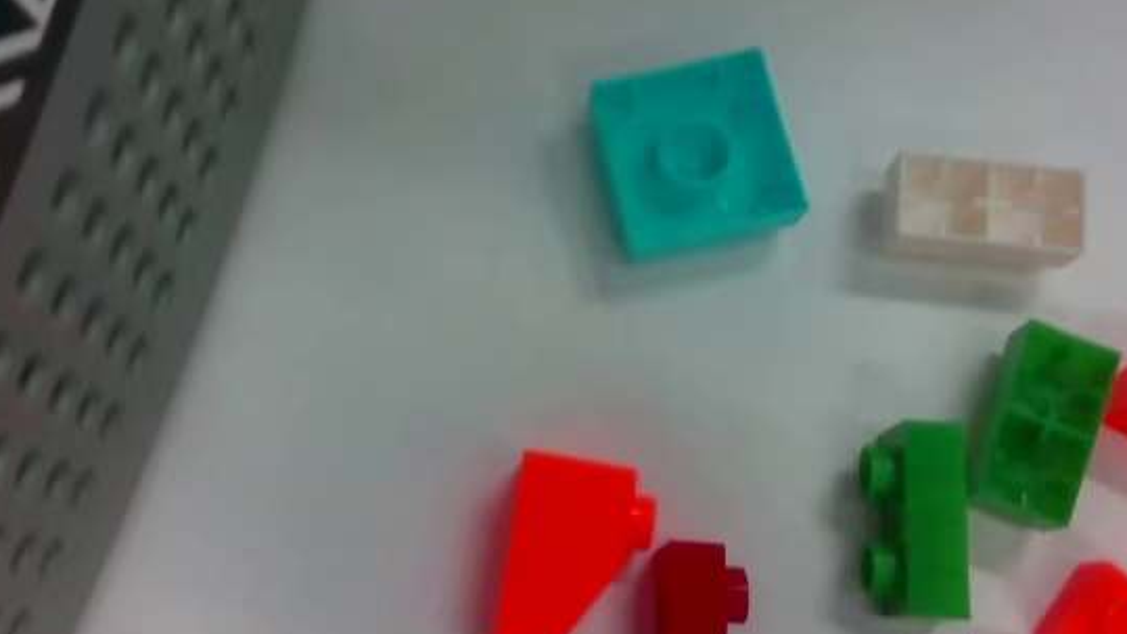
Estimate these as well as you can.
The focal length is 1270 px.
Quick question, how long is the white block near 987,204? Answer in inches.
roughly 1.3 inches
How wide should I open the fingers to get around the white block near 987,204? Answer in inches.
roughly 0.7 inches
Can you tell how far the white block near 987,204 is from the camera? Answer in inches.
roughly 8.6 inches
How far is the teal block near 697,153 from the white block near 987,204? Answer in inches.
roughly 2.0 inches
